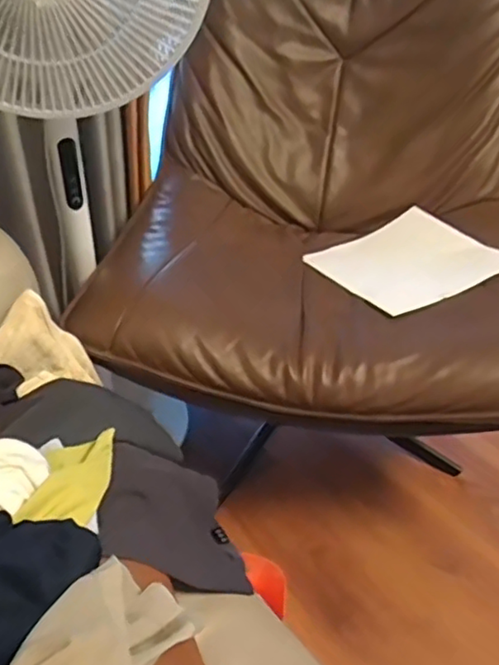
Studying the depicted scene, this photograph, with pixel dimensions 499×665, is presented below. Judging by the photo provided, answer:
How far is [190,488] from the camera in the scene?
0.694 m

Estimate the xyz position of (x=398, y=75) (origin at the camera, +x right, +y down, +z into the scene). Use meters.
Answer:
(0.276, -0.478, 1.241)

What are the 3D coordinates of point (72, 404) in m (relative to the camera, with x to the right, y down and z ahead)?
(-0.227, 0.094, 0.769)

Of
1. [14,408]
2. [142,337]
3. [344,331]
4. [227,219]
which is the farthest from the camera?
[227,219]

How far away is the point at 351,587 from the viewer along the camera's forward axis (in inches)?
43.06

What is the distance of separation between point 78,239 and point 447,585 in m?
0.879

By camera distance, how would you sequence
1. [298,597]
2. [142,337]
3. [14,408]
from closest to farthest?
[14,408] < [142,337] < [298,597]

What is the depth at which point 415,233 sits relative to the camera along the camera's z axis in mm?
1211

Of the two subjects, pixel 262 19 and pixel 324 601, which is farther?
pixel 262 19

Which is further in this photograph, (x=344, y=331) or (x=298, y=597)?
(x=298, y=597)

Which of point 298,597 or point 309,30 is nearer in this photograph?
point 298,597

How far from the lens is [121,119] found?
1.196 meters

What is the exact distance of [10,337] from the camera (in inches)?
28.00

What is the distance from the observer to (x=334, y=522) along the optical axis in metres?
1.198

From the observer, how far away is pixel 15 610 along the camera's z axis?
0.418 meters

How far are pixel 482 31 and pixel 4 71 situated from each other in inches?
40.42

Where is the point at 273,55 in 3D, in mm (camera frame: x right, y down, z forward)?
(39, -523, 1247)

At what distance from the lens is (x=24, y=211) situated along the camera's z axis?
1.150 metres

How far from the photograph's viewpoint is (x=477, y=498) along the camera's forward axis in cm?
127.2

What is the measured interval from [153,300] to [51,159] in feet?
0.847

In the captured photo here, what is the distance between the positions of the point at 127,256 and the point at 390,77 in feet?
2.034

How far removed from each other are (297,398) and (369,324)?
0.175 meters

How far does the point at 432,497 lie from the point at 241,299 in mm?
619
